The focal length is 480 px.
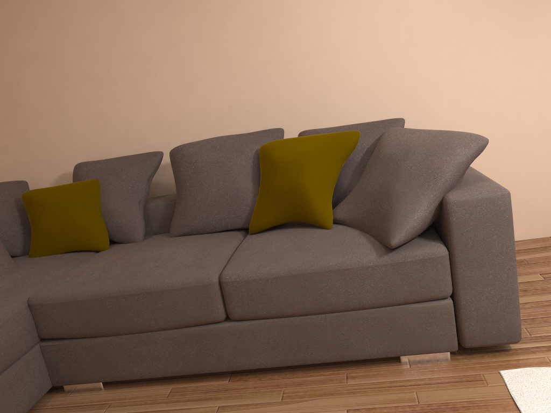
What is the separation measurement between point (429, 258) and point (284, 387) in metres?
0.88

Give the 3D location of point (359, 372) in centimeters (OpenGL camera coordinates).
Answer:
(38, -76, -219)

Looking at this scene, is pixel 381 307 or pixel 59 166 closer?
pixel 381 307

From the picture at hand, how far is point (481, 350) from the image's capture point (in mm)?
2182

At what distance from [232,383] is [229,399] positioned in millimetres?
125

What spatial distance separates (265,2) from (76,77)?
4.94ft

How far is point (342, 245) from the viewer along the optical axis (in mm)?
2217

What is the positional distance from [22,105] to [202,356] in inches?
101

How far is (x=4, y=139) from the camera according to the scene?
3.75 m

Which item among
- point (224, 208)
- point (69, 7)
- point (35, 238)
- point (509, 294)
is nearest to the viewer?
point (509, 294)

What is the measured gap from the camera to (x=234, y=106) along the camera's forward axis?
3.44 m

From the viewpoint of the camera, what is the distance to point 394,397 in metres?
1.97

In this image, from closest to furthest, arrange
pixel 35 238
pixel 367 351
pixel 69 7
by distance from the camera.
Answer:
pixel 367 351
pixel 35 238
pixel 69 7

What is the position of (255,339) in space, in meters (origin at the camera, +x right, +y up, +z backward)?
(-0.09, -0.62, -2.23)

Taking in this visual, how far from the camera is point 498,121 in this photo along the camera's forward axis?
3219mm

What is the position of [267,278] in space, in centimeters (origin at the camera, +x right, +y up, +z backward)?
(-4, -32, -214)

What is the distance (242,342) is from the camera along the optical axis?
225cm

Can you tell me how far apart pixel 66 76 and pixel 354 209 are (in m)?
2.48

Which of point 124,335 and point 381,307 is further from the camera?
point 124,335

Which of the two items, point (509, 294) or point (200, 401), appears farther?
point (200, 401)

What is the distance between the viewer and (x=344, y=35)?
10.6ft

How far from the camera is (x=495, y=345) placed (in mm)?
2102

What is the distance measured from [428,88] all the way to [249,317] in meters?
2.02
